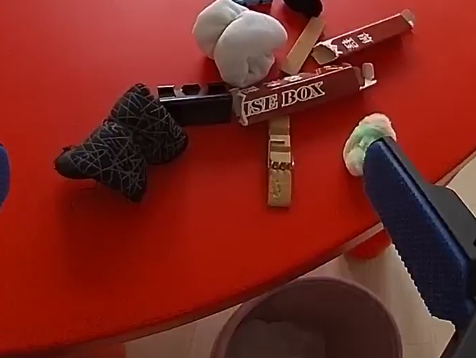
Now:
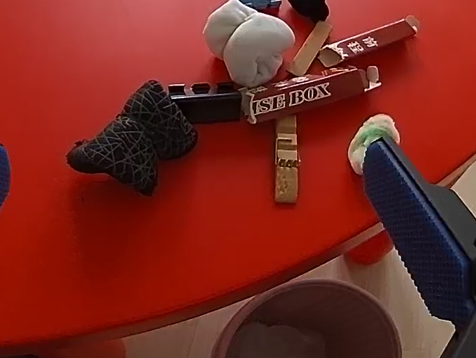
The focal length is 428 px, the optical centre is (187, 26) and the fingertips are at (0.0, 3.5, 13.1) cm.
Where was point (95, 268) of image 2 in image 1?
[86, 277]
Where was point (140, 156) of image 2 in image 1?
[127, 162]
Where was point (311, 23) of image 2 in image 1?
[305, 20]
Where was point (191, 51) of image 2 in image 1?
[180, 50]
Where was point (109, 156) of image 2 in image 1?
[95, 163]
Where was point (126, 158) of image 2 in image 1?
[113, 164]
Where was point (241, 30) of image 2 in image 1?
[232, 29]
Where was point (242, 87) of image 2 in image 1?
[233, 87]
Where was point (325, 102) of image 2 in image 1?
[319, 101]
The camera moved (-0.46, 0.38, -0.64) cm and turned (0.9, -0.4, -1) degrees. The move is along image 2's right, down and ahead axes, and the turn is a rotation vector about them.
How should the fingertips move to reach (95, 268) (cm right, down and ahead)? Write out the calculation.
In image 1: (86, 277)
Lens distortion: too large to triangulate
Estimated depth ≈ 17.4 cm
Right of the camera ≈ -4.3 cm
Down from the camera ≈ 11.3 cm
From the fingertips = (right, down, depth) − fingertips = (-4.3, 11.3, 17.4) − (0.0, 3.5, 13.1) = (-4.3, 7.8, 4.3) cm
Between the fingers? no
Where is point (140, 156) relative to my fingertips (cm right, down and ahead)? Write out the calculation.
In image 1: (127, 162)
Lens distortion: small
Corrected for the turn = (127, 162) rotated by (-0.9, 0.4, 1) degrees = (127, 168)
Parallax in x = 127 − 140 = -13 px
Pixels from centre = 127 − 187 = -60 px
Depth = (focal length × move right − pixels from centre × move ahead) ÷ parallax = (428 × (-0.46) − (-60) × (-0.64)) ÷ (-13) = (-196.88 − 38.4) ÷ (-13) = -235.28 ÷ (-13) = 18.1 cm
Right of the camera ≈ -2.1 cm
Down from the camera ≈ 5.7 cm
From the fingertips = (right, down, depth) − fingertips = (-2.1, 5.7, 18.1) − (0.0, 3.5, 13.1) = (-2.1, 2.2, 5.0) cm
Between the fingers? no
